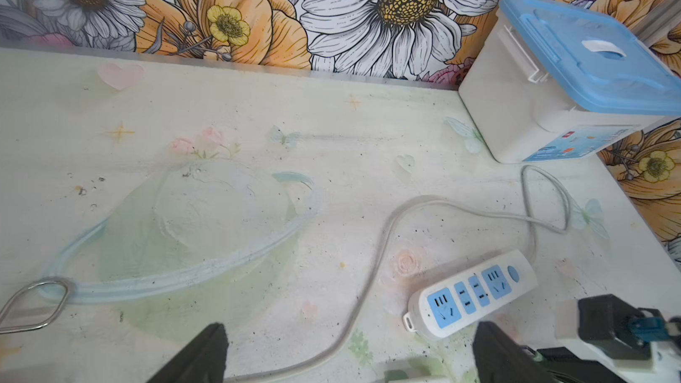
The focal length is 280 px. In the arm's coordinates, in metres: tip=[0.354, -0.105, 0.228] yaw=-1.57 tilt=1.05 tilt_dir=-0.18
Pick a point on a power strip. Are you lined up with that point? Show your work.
Power strip: at (456, 301)
Where the gripper would land if lowered straight down: (287, 358)
Offset right in the image ≈ 0.189 m
Offset up in the image ≈ 0.055 m
Image right, in the arm's axes = (cos(yaw), sin(yaw)) = (cos(-1.57), sin(-1.57)) = (0.001, -1.000)
Image up, in the arm's axes = (-sin(yaw), cos(yaw)) = (1.000, 0.001)
Move = offset right × image right + offset up × image up = 0.189 × (0.001, -1.000) + 0.055 × (1.000, 0.001) = (0.055, -0.189) m
Target = tip + move = (0.354, -0.105) + (0.055, -0.189) = (0.409, -0.294) m
Length of the move = √(0.055² + (-0.189)²) = 0.197 m
Lined up (within 0.02 m)? 0.197 ≥ 0.02, so no
